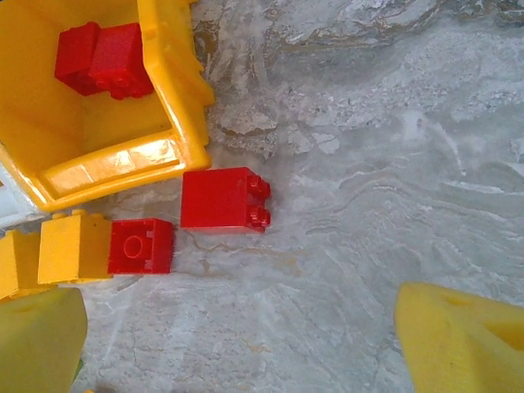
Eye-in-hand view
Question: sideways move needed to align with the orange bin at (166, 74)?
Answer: left by 3.5 centimetres

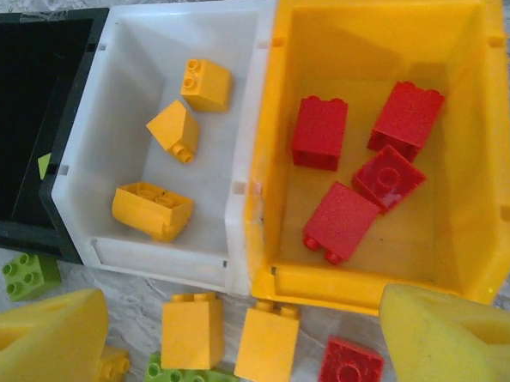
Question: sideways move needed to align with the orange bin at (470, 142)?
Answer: right by 12.1 centimetres

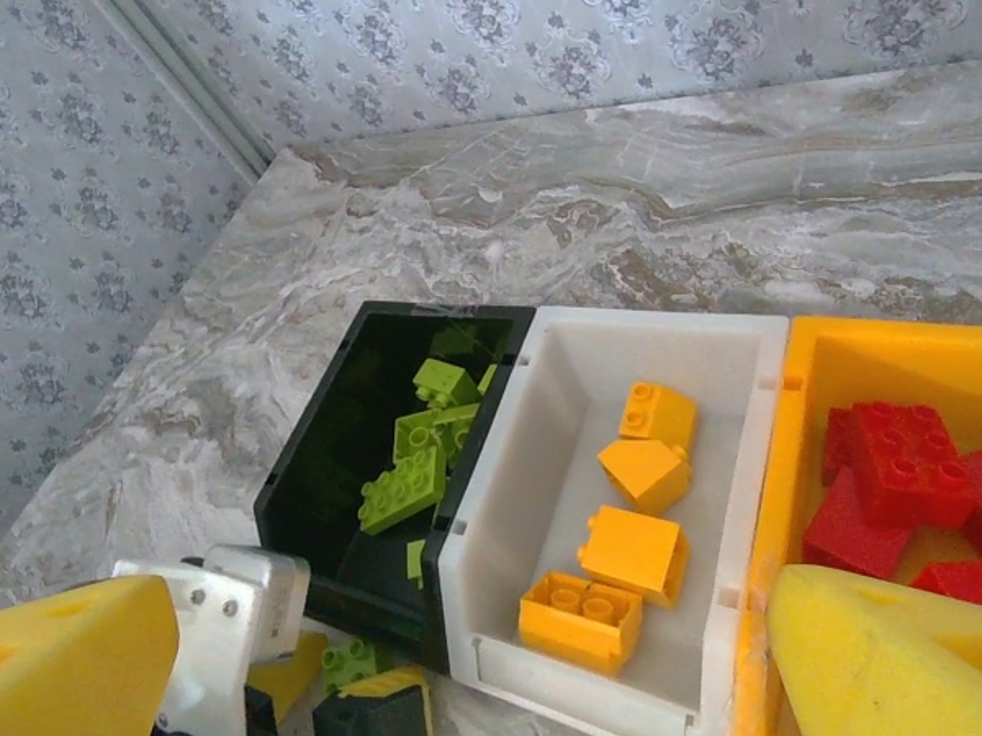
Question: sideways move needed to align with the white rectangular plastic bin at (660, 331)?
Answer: right by 9.1 centimetres

